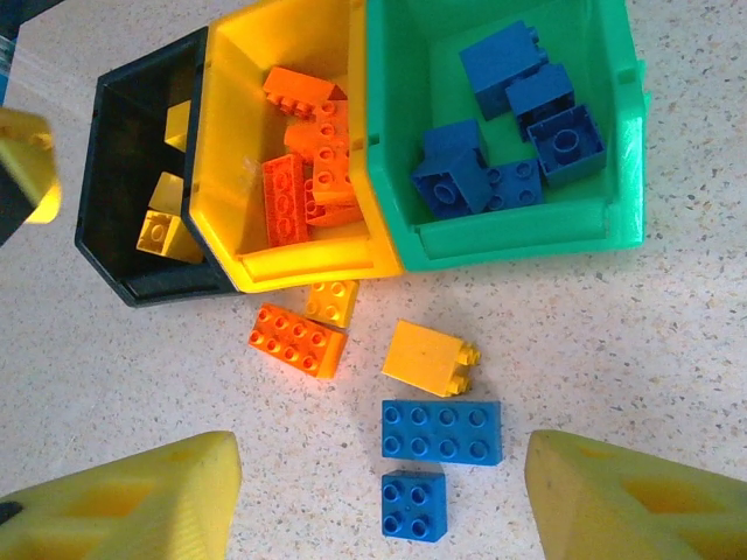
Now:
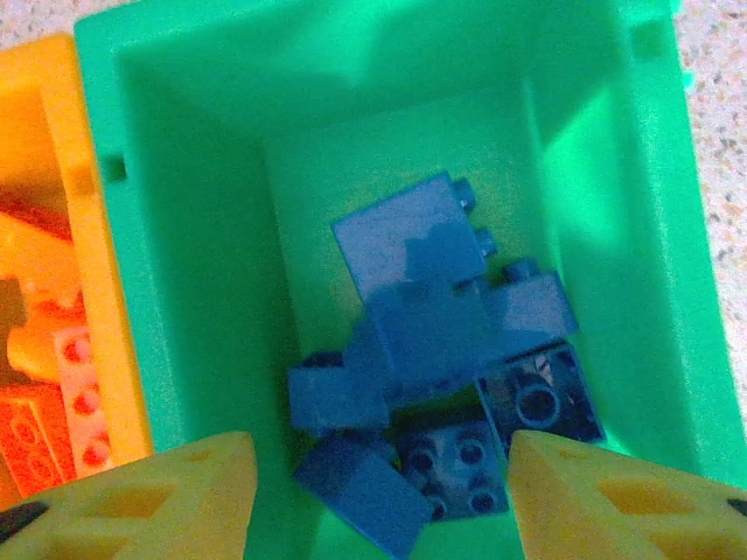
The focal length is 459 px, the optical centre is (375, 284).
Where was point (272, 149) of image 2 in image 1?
[433, 46]
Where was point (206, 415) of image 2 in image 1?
[388, 93]
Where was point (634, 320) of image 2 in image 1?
[597, 36]
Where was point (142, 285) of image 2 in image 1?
[374, 35]
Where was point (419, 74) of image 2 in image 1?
out of view
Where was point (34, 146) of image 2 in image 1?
[326, 24]
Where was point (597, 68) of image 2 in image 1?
out of view
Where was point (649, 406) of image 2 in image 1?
[603, 73]
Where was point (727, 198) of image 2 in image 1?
[709, 40]
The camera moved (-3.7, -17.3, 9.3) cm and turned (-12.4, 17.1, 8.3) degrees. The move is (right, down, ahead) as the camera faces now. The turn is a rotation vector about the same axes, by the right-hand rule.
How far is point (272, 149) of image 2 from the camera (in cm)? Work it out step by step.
Match in image 1: (433, 46)
Lens distortion: small
Without the rotation = (433, 46) rotated by (12.4, -17.1, -8.3) degrees = (243, -102)
Disparity in y = -102 - 149 = -251 px
Pixels from centre = -102 - 284 = -386 px
Depth = (focal length * move down - pixels from centre * move ahead) / disparity = (459 * (-17.3) - (-386) * 9.3) / (-251) = (-7940.7 - (-3589.8)) / (-251) = -4350.9 / (-251) = 17.3 cm
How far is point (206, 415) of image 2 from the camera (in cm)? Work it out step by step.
Match in image 1: (388, 93)
Lens distortion: small
Without the rotation = (388, 93) rotated by (12.4, -17.1, -8.3) degrees = (198, -40)
Disparity in y = -40 - 415 = -455 px
Pixels from centre = -40 - 284 = -324 px
Depth = (focal length * move down - pixels from centre * move ahead) / disparity = (459 * (-17.3) - (-324) * 9.3) / (-455) = (-7940.7 - (-3013.2)) / (-455) = -4927.5 / (-455) = 10.8 cm
